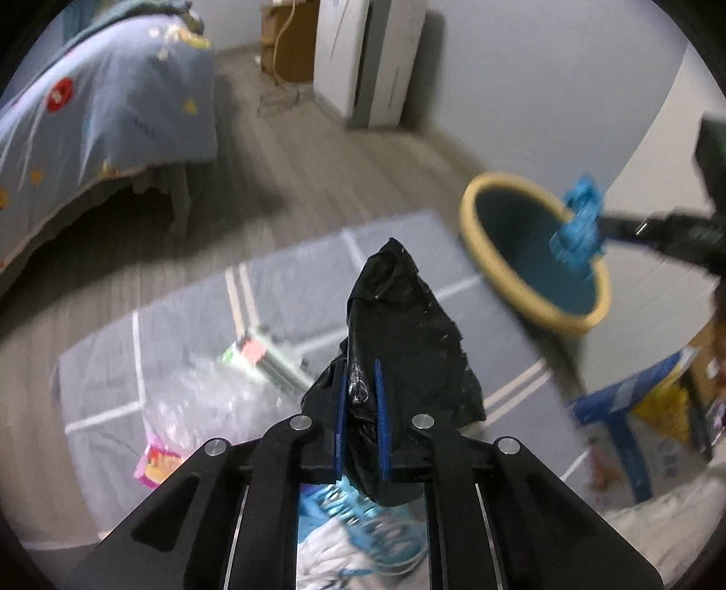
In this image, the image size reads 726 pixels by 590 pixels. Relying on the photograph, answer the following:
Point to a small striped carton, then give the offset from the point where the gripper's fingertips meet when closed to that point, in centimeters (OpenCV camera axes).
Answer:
(267, 351), offset (-7.5, 0.6, 7.7)

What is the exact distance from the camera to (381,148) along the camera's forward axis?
0.820 meters

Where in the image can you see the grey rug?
(190, 317)

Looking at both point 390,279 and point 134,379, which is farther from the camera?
point 134,379

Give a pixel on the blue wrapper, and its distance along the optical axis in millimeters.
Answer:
(578,224), 157 millimeters

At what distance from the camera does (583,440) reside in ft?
0.684

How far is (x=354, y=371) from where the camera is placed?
0.111 m

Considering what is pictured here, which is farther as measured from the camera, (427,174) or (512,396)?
(427,174)

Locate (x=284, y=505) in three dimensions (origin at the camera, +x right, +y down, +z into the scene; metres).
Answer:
(-0.018, 0.045, 0.047)

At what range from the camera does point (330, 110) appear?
2.950 feet

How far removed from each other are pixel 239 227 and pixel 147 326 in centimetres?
41.8

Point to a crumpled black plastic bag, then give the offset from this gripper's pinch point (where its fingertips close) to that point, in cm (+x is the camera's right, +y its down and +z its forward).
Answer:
[402,326], offset (2.0, -2.1, 0.8)

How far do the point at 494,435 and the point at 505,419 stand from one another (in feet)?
0.065

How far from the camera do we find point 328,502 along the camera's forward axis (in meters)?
0.166

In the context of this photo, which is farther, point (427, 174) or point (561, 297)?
point (427, 174)

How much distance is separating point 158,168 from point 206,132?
0.447ft

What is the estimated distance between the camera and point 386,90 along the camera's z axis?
76.7 cm

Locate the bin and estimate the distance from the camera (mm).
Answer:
[481, 254], 276 mm

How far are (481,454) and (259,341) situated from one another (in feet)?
0.608

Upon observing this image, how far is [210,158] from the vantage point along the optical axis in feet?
1.532

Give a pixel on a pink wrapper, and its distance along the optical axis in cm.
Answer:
(156, 463), 13.9 cm

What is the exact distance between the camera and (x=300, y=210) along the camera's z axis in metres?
0.625

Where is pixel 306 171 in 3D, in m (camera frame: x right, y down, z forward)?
(-0.158, -0.354, 0.706)
